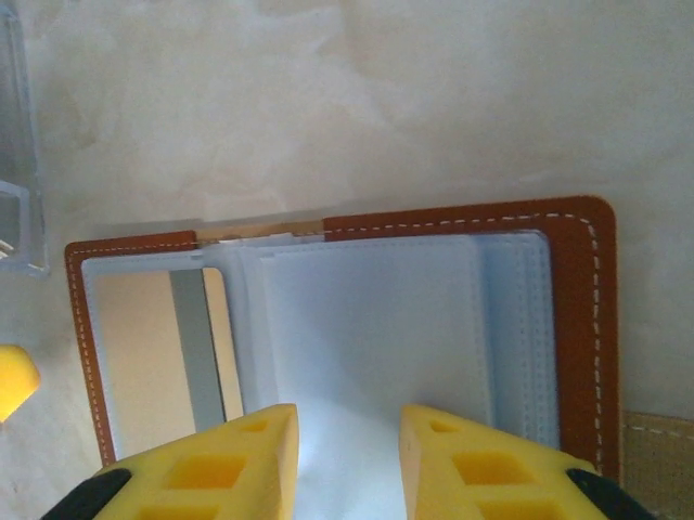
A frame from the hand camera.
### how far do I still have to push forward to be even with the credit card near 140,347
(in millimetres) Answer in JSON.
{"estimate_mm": 40}

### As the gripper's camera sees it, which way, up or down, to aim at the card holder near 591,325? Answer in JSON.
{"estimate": "up"}

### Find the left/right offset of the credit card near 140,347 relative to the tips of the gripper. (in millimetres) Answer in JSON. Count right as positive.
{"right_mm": -65}

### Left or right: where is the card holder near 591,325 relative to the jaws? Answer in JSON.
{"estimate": "right"}

